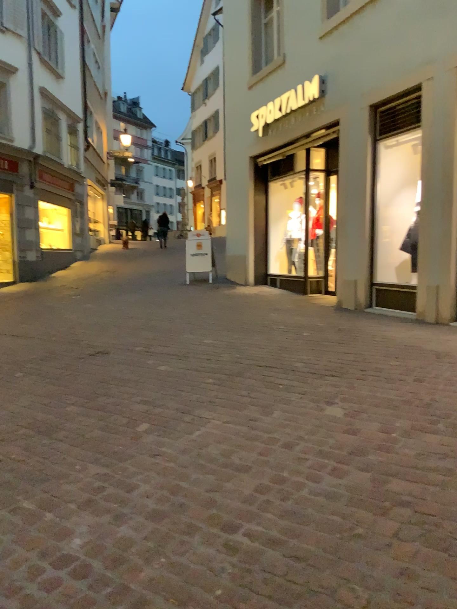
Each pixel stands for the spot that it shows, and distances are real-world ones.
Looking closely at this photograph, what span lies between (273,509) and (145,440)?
1110 millimetres

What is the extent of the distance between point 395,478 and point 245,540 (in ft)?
2.63

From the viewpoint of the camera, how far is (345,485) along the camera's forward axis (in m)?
2.34

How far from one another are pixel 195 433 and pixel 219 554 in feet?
3.83

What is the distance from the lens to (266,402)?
11.4ft

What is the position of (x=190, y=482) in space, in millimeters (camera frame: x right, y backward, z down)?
(-185, -2502, 921)

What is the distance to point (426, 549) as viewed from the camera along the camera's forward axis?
186 cm

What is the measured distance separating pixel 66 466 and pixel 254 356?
2.10m

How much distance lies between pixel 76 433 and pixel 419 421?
2129mm

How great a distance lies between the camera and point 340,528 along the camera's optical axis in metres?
2.04

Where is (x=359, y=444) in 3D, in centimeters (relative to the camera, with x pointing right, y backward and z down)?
(71, -271, 79)

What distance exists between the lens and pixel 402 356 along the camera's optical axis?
163 inches

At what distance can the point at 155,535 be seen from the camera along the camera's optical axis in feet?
6.91

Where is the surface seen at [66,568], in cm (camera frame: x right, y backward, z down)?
(-63, -196, 105)

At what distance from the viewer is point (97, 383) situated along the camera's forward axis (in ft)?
14.0

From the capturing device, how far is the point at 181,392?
3828 millimetres

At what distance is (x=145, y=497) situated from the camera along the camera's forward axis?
2412 millimetres
